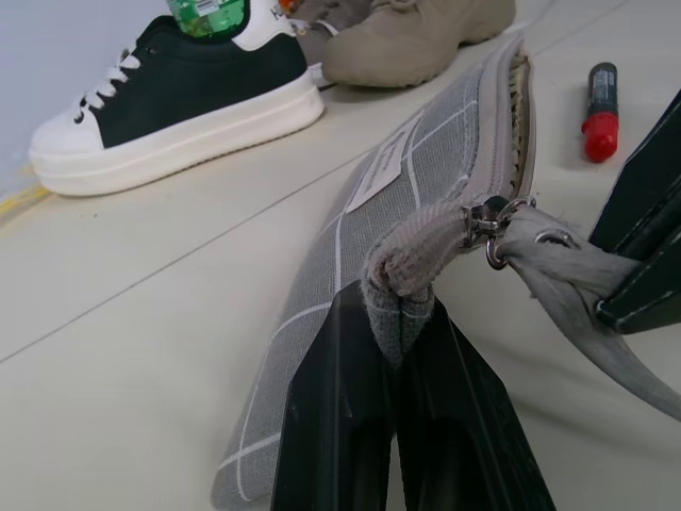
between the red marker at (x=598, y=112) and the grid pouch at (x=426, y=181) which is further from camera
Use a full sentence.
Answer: Comparing the red marker at (x=598, y=112) with the grid pouch at (x=426, y=181), the object at greater depth is the red marker.
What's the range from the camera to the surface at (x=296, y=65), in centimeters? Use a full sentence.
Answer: The distance between the lens and the surface at (x=296, y=65) is 34.8 cm.
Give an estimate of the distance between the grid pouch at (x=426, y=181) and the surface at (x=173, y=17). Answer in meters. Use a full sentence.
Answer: The straight-line distance between the grid pouch at (x=426, y=181) and the surface at (x=173, y=17) is 0.314 m.
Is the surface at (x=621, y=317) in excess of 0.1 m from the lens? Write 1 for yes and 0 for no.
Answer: 0
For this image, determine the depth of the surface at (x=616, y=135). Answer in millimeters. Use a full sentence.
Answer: The z-distance from the camera to the surface at (x=616, y=135) is 227 mm.
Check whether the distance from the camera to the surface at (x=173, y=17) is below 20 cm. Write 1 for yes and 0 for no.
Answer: 0
